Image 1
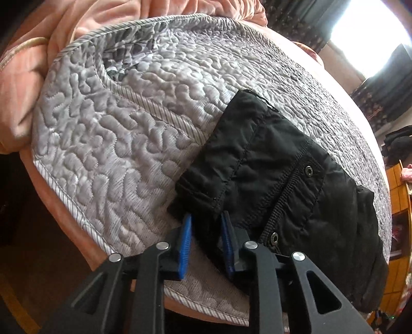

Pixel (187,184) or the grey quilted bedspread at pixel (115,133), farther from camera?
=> the grey quilted bedspread at pixel (115,133)
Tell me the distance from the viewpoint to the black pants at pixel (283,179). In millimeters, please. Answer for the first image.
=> ~138 millimeters
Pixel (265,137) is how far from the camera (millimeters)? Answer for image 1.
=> ~143 millimeters
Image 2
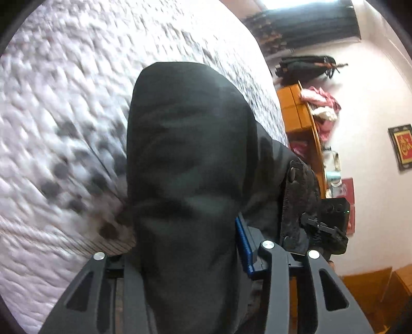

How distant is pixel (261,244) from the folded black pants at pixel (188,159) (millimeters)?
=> ~60 millimeters
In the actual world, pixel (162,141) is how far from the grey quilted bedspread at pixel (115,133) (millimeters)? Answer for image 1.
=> ~56 millimeters
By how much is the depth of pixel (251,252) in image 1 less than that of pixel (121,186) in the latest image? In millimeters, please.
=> 77 millimeters
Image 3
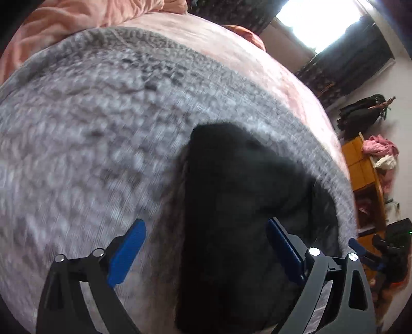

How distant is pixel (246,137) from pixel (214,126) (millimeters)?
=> ~44 millimeters
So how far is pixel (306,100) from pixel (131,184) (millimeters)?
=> ~1239 millimeters
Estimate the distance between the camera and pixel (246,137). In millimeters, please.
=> ~196 millimeters
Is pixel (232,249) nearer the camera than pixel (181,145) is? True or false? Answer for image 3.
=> true
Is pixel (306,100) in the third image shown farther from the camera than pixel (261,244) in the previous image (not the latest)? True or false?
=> true
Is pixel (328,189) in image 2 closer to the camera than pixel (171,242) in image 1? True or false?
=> false
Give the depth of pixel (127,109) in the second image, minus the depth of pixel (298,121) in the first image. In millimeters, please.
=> -88 millimeters
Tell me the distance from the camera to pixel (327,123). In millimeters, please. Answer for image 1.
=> ~295 millimeters
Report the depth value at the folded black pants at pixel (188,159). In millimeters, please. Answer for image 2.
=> ~81 millimeters
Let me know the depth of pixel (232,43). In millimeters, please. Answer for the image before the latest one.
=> ~449 millimeters
